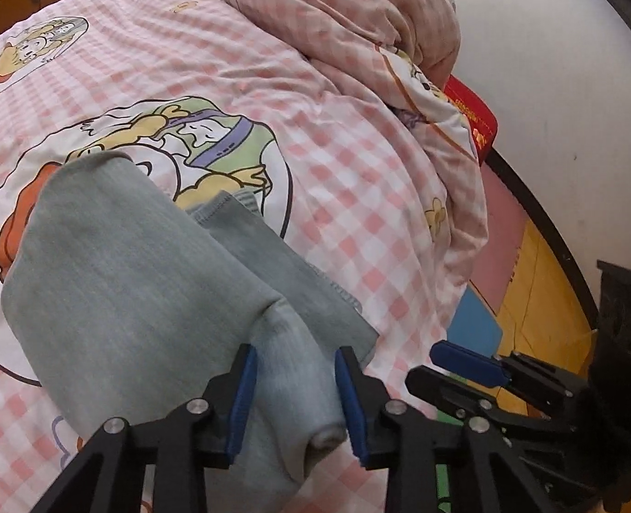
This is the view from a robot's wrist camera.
The depth of the spot at (150, 206) is 13 cm.
The spot at (226, 143) and the spot at (492, 181) differ in depth, and the closer of them is the spot at (226, 143).
As far as I can tell, the spot at (146, 298) is 11 cm from the camera.
Taking the spot at (160, 341) as the reference, the spot at (334, 114) is farther away by 20 cm.
The range from the camera to the spot at (121, 84) is 24 cm.
